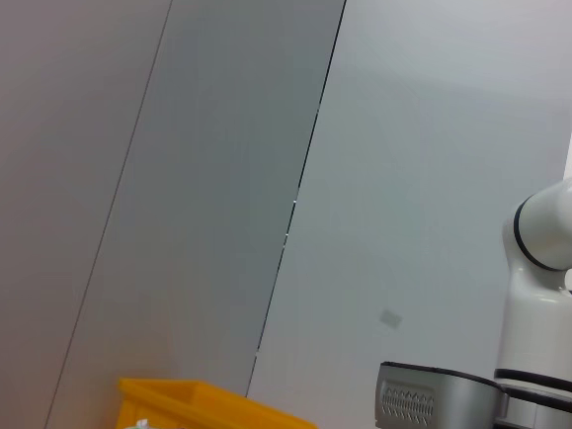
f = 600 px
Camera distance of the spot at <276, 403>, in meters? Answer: 0.953 m
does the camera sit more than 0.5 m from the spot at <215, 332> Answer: Yes
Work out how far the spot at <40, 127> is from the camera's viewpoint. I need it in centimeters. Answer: 55.2 cm
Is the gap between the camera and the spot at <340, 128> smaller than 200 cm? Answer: Yes
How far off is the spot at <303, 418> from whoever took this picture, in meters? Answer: 0.937 m
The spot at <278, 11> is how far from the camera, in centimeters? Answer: 87.2 cm
